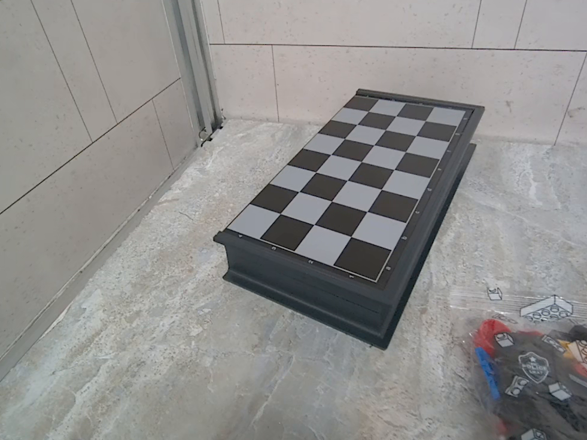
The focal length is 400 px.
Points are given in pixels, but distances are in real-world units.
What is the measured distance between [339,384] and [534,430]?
0.10 meters

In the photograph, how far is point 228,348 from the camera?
252 mm

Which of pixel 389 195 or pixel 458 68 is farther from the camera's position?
pixel 458 68

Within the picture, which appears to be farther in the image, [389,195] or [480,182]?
[480,182]

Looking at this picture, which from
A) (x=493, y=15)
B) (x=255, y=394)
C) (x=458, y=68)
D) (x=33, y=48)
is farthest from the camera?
(x=458, y=68)

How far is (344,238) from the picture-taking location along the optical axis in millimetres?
263

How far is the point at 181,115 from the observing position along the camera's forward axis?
1.627 ft

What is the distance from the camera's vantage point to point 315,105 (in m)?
0.49

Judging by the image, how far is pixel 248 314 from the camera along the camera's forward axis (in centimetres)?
27.1

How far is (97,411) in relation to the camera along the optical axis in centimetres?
22.7

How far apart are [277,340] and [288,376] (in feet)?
0.08

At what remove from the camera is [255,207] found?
295 mm

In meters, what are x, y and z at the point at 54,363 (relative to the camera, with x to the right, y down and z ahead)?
(-0.154, 0.087, 0.253)

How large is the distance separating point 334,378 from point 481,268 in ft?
0.44

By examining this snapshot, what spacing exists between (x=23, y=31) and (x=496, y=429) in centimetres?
40.2

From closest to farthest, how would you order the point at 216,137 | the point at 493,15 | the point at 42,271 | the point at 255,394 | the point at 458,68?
the point at 255,394, the point at 42,271, the point at 493,15, the point at 458,68, the point at 216,137

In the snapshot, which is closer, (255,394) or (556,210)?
(255,394)

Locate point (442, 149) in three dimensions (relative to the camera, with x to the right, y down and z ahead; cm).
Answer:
(12.1, -5.3, 33.3)

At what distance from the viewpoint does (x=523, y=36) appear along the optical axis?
1.265 feet

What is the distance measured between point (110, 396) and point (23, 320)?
0.512 feet

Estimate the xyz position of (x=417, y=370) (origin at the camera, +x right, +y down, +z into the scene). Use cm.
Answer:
(7.1, 8.2, 23.2)

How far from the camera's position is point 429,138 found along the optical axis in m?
0.35

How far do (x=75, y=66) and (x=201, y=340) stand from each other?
0.26 meters
